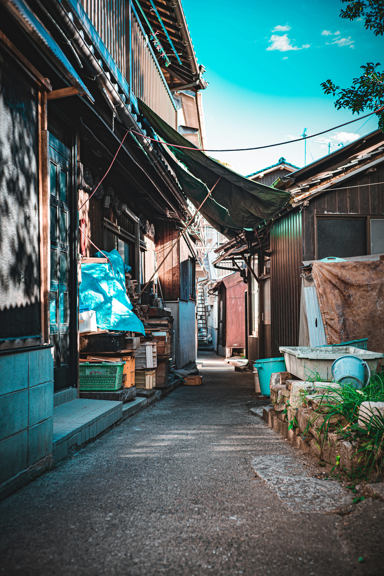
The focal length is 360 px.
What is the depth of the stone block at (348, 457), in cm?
334.6
